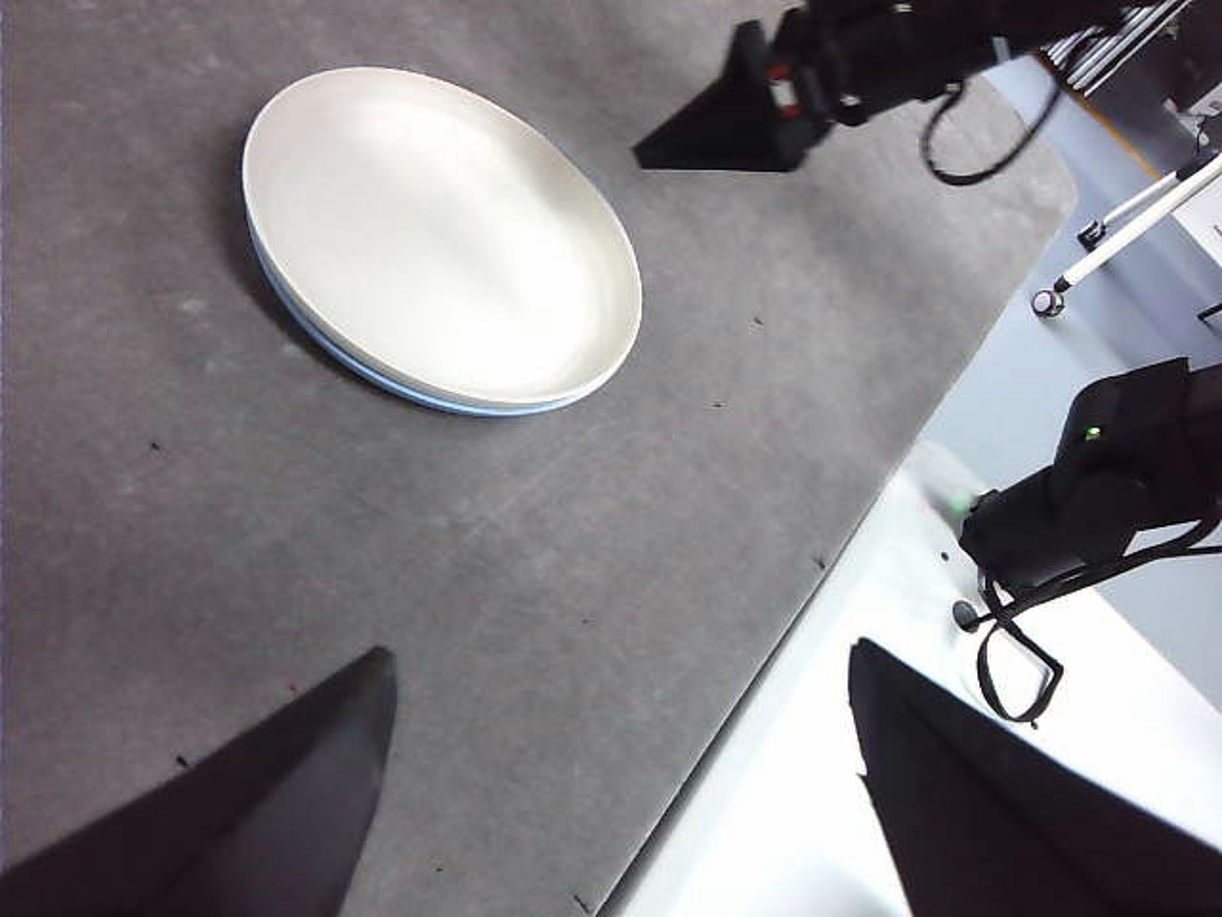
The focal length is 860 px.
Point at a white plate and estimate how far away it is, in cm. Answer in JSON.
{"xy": [440, 241], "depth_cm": 45.4}
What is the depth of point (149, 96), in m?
0.41
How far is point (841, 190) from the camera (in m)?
0.66
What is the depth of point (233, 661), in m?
0.32
